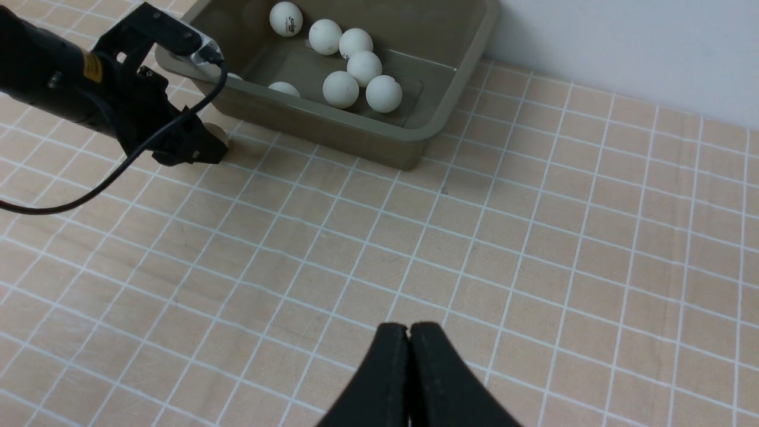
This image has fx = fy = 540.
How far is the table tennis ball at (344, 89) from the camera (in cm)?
56.9
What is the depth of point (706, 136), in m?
0.578
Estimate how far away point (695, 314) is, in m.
0.472
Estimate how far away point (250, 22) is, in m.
0.643
